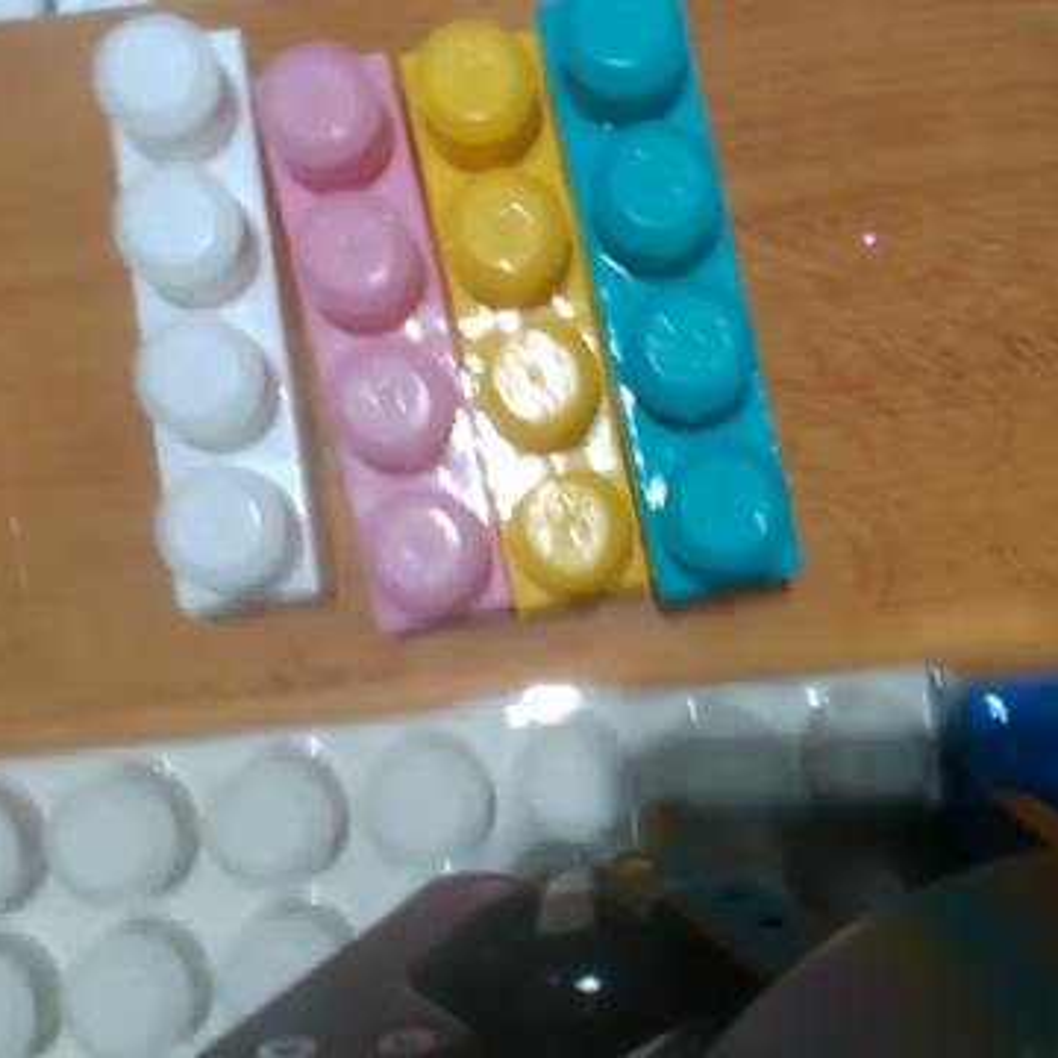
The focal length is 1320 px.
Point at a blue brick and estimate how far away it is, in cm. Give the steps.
Pixel: (624, 77)
Opposite edges: (602, 306), (740, 277)
Size in pixels = sqrt((740 - 602)^2 + (306 - 277)^2) = 141 px
Real size: about 3.0 cm
Depth = focal length * real size / size in pixels = 1320 * 3.0 / 141 = 28.1 cm
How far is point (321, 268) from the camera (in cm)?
28.1
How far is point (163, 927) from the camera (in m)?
0.281
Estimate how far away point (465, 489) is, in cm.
29.4
